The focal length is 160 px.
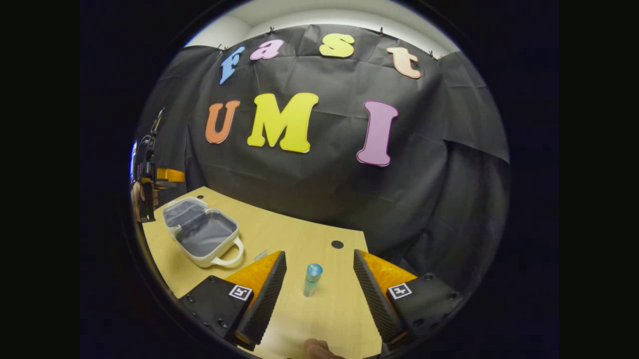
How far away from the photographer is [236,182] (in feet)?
2.630

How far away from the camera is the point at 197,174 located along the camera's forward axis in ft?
2.921

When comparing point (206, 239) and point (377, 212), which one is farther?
point (377, 212)

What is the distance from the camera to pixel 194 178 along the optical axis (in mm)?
907

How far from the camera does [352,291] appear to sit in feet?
1.202

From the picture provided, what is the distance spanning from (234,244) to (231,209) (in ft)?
0.946

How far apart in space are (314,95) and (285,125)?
0.208 metres

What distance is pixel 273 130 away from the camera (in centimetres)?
66.6

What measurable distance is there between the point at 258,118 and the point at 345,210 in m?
0.665

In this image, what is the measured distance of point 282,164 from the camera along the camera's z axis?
0.696 m

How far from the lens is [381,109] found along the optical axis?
0.584m

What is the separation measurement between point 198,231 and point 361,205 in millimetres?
751

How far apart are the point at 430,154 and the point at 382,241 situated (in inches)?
22.85

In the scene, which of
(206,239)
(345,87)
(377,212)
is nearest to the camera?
(206,239)

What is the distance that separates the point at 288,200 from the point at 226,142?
1.748 feet

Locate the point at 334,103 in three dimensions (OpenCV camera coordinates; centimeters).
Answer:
(6.1, -39.3, 60.8)

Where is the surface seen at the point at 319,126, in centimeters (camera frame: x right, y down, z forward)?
(-0.5, -27.2, 63.4)

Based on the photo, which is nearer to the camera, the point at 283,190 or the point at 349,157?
the point at 349,157

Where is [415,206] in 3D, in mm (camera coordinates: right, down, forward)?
(486, 144, 693)

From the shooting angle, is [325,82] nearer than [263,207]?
Yes

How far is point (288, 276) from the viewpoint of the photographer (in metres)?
0.402

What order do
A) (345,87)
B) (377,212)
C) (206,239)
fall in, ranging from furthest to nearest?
(377,212), (345,87), (206,239)

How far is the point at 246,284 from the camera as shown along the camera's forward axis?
7.6 centimetres
